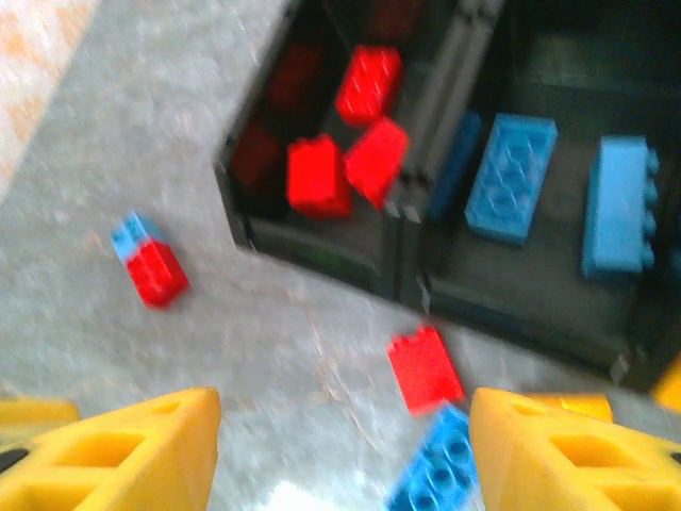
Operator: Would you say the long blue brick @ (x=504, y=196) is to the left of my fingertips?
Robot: no
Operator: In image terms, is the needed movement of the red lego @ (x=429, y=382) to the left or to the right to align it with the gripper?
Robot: left
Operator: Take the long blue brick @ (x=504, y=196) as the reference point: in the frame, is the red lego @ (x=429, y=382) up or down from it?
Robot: down
